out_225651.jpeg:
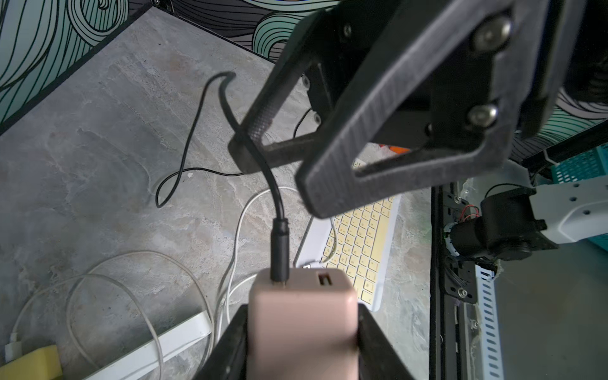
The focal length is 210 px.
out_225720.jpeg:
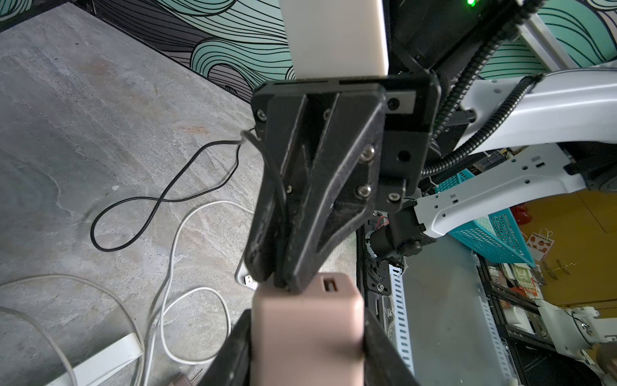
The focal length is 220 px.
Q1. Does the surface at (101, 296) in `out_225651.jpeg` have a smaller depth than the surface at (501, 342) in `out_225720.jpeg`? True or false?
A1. true

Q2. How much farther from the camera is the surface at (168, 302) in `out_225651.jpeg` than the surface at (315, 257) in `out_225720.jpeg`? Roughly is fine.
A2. 8 inches

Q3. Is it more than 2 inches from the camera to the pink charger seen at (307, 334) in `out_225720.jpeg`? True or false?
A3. true

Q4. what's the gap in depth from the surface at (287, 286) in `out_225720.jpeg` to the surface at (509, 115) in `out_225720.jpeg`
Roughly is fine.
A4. 4 inches

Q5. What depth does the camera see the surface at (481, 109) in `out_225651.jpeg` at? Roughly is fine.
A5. 3 inches

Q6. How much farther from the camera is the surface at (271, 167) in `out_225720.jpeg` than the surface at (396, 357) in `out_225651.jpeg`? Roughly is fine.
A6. 1 inch

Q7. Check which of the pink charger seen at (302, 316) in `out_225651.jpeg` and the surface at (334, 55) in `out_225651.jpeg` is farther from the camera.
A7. the surface at (334, 55) in `out_225651.jpeg`

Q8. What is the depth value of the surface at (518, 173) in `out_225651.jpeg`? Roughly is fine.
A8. 22 inches

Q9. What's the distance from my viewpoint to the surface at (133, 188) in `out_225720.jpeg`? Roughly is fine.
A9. 13 inches

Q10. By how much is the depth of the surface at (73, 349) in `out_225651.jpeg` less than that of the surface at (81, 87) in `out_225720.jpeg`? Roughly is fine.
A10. 5 inches

